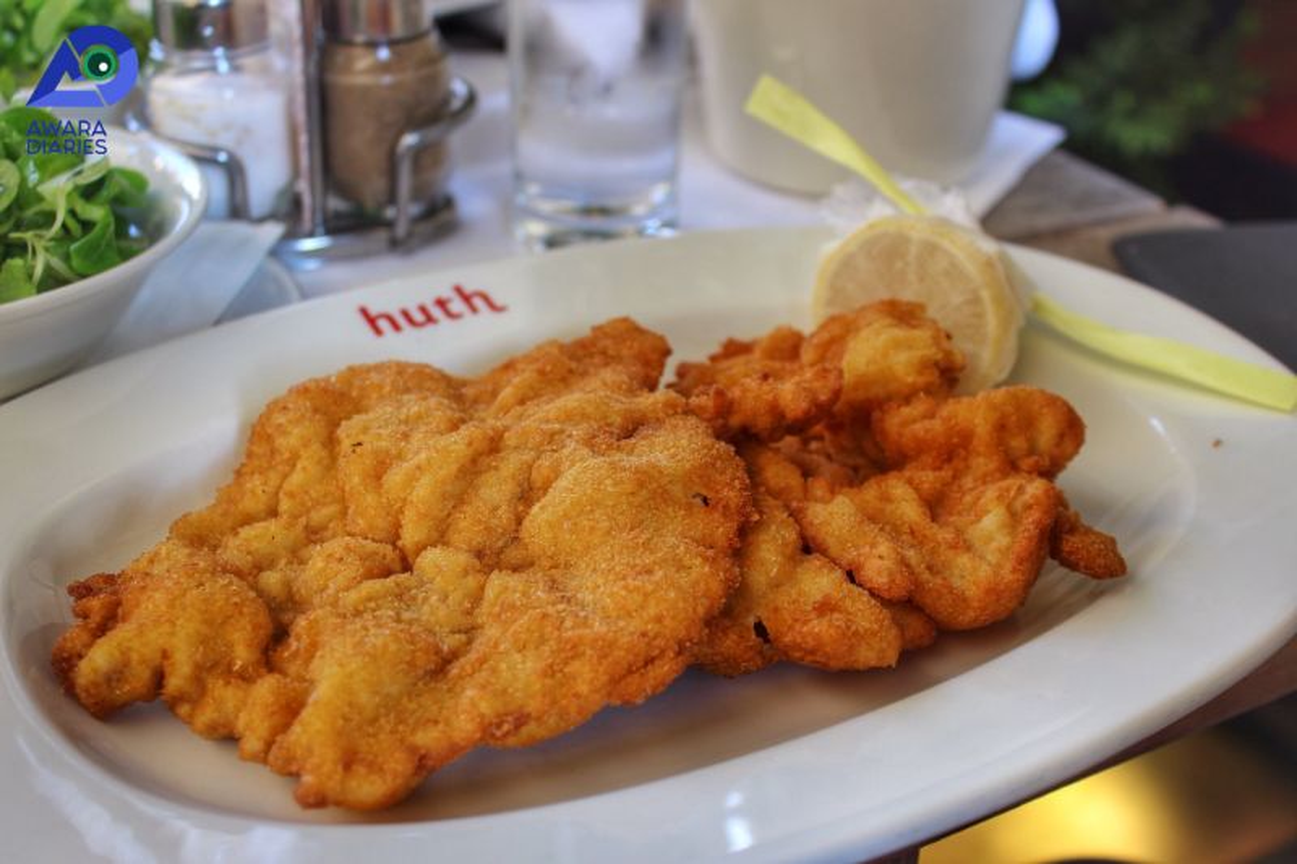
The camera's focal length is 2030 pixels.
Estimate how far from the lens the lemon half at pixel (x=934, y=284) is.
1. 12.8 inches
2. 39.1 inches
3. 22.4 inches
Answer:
3
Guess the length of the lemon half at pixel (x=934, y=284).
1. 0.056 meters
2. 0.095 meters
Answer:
1
